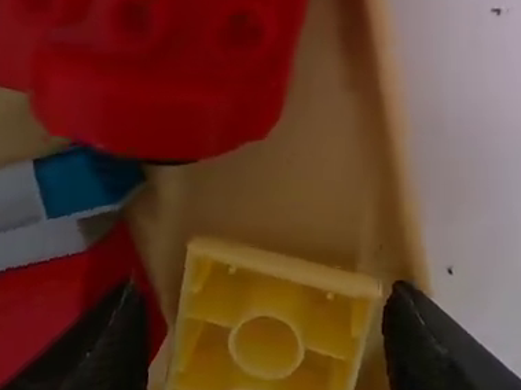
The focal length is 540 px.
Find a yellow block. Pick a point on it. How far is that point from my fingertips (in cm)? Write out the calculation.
Where the fingertips would meet: at (262, 313), depth ≈ 9.5 cm
Yellow block: at (268, 350), depth ≈ 9.6 cm
Forward = object depth - fingertip depth = 9.6 - 9.5 = 0.1 cm
Right of the fingertips ≈ 0.1 cm
Down from the fingertips ≈ 0.7 cm
Total distance = sqrt(forward^2 + right^2 + down^2) = sqrt(0.1^2 + 0.1^2 + 0.7^2) = 0.7 cm
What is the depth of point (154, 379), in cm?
11.8
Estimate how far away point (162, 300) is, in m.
0.117
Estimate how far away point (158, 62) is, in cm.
8.0
